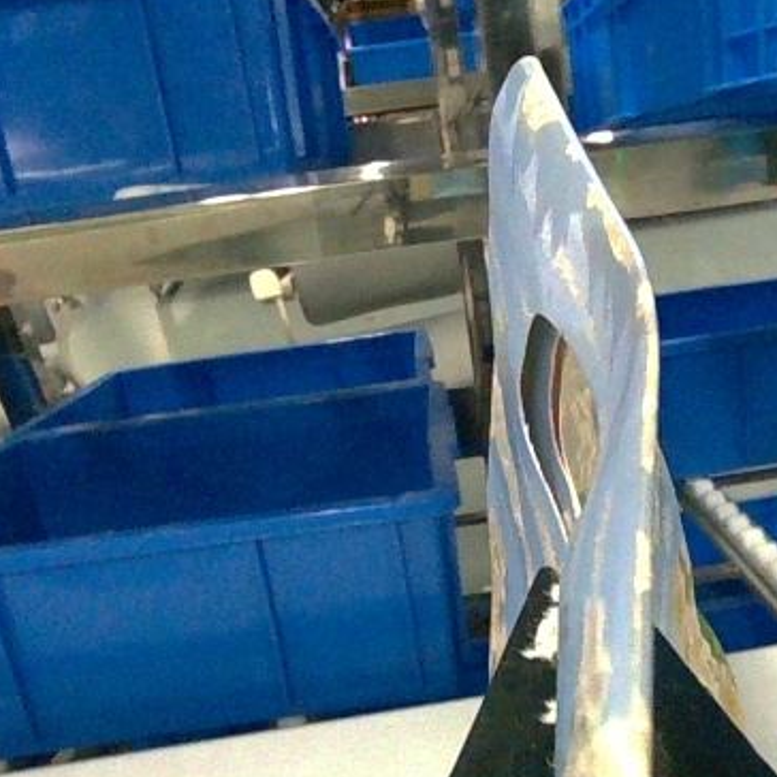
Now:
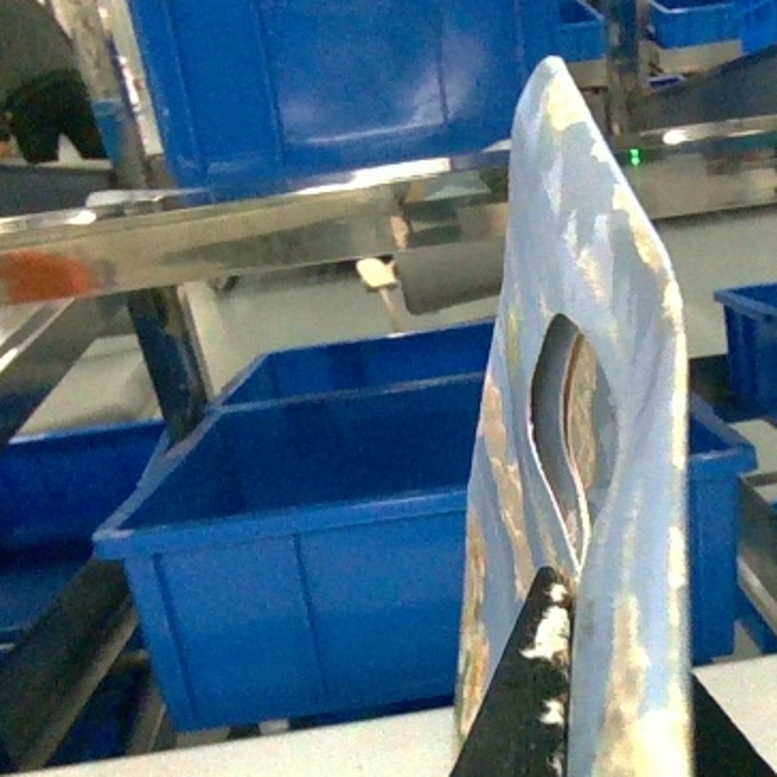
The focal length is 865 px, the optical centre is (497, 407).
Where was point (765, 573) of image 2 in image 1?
hidden
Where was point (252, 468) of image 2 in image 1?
[51, 495]
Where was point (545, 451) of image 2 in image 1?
moved
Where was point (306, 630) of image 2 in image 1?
[8, 672]
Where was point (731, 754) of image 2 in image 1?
on the gripper
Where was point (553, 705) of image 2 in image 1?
on the gripper
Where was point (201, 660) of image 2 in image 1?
out of view
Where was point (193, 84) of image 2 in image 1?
out of view
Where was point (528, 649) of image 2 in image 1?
on the gripper
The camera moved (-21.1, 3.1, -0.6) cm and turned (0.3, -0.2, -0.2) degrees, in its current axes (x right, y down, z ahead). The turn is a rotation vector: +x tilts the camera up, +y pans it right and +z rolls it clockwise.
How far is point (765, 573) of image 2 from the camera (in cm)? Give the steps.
In image 1: hidden, so can't triangulate
Depth ≈ 78.3 cm
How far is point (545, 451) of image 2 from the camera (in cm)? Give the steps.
In image 1: it moved, so can't triangulate
Depth ≈ 12.3 cm
